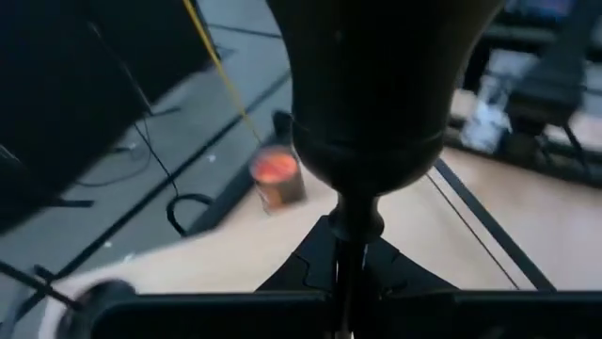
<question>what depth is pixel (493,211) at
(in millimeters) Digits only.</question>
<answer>452</answer>
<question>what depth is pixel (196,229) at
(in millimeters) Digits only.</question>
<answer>491</answer>
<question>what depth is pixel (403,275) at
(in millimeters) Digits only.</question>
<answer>62</answer>
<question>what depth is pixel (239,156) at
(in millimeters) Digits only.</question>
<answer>1907</answer>
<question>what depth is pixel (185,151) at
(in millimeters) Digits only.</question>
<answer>2022</answer>
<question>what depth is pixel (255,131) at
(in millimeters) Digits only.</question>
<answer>2051</answer>
